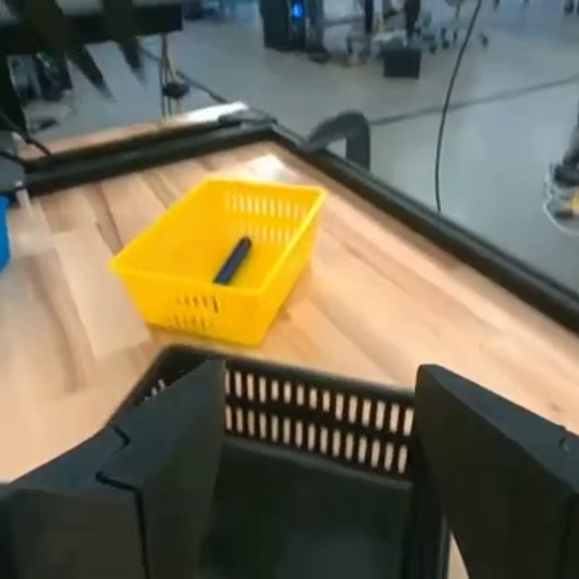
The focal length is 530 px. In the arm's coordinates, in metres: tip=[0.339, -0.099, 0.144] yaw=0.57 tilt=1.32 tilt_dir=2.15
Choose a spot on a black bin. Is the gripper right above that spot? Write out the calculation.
Black bin: pixel (327, 507)
Going straight down, the gripper lands: below the image
Gap right in the image ≈ 0.001 m
Gap up in the image ≈ 0.074 m
Image right, in the arm's axes = (cos(yaw), sin(yaw)) = (cos(0.57), sin(0.57)) = (0.842, 0.540)
Image up, in the arm's axes = (-sin(yaw), cos(yaw)) = (-0.540, 0.842)
Move = gap right * image right + gap up * image up = 0.001 * (0.842, 0.540) + 0.074 * (-0.540, 0.842) = (-0.039, 0.063) m
Target = tip + move = (0.339, -0.099) + (-0.039, 0.063) = (0.300, -0.036) m
Length of the move = sqrt((-0.039)^2 + 0.063^2) = 0.074 m
Lined up (within 0.02 m)? 0.074 >= 0.02, so no
